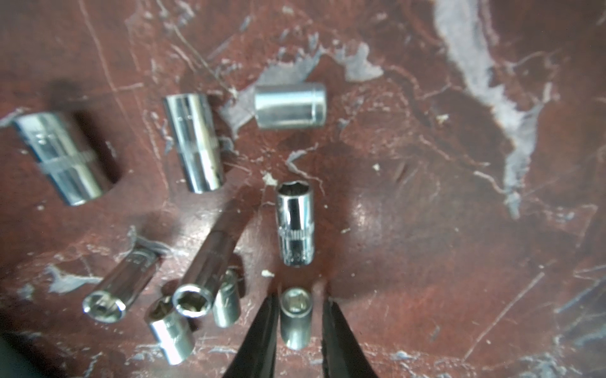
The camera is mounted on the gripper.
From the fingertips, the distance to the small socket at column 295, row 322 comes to 0.010 m.
